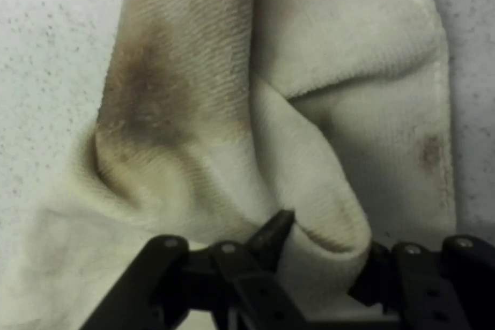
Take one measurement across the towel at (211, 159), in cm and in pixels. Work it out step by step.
Actual size ≈ 15.4 cm
Opposite edges: (64, 166), (449, 149)
Size in the image = √((449 − 64)² + (166 − 149)²) = 385 px
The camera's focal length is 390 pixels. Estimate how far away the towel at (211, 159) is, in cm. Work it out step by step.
Distance from the camera = focal length × actual size ÷ size in the image = 390 × 15.4 ÷ 385 = 15.6 cm
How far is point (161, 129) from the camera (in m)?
0.16
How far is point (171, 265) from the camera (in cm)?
11.5
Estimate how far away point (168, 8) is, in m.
0.14
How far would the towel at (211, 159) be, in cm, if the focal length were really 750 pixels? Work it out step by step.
Distance from the camera = focal length × actual size ÷ size in the image = 750 × 15.4 ÷ 385 = 30.0 cm
